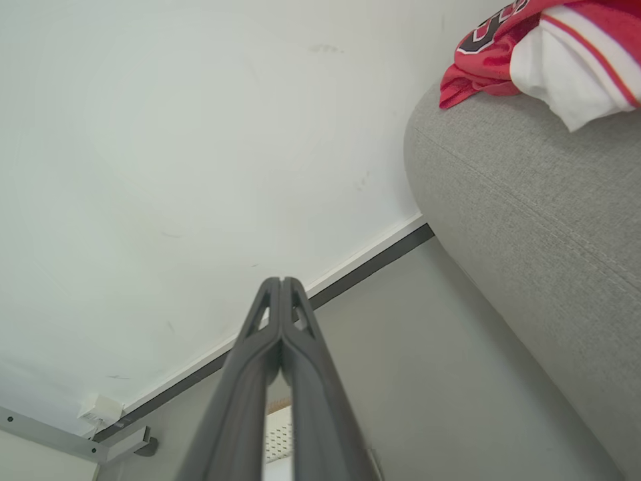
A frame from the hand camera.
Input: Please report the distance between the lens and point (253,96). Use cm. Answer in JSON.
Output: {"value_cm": 52.4}
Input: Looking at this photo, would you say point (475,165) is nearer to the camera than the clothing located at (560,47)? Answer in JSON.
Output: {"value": false}
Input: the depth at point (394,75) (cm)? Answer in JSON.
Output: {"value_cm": 54.9}
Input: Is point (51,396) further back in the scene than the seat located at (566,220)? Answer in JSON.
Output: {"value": true}
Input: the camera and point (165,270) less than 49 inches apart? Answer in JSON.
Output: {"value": true}
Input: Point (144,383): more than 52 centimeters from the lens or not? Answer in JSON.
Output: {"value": true}
